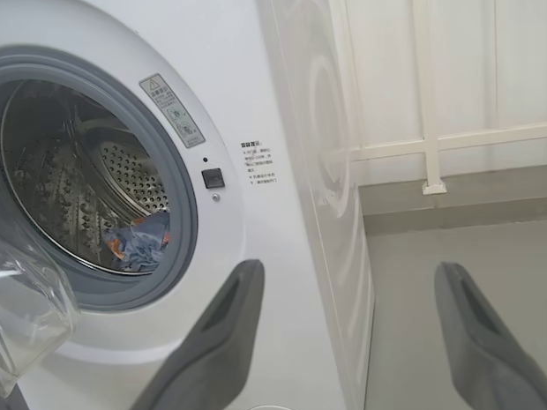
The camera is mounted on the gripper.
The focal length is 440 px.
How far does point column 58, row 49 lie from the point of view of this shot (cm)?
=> 49.5 centimetres
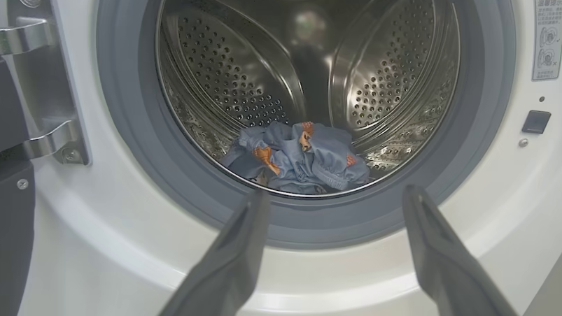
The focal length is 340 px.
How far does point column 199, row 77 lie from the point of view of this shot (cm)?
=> 66.1 centimetres
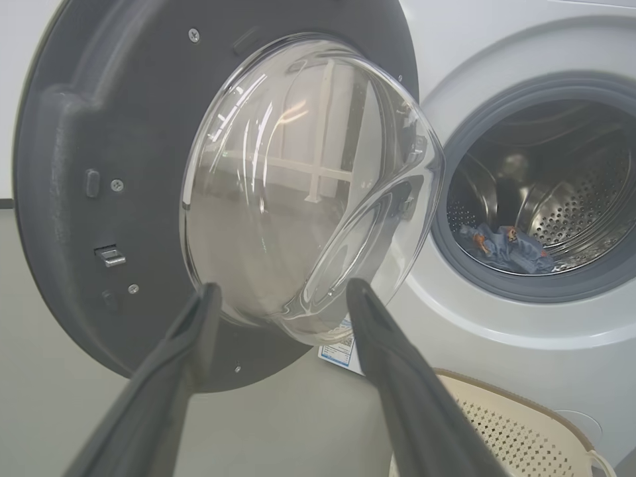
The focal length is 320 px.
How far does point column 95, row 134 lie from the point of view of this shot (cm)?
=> 17.5 centimetres
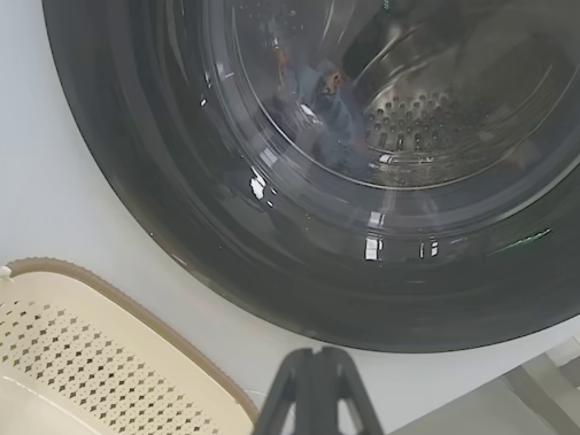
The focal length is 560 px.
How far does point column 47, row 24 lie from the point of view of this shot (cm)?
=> 40.5 centimetres
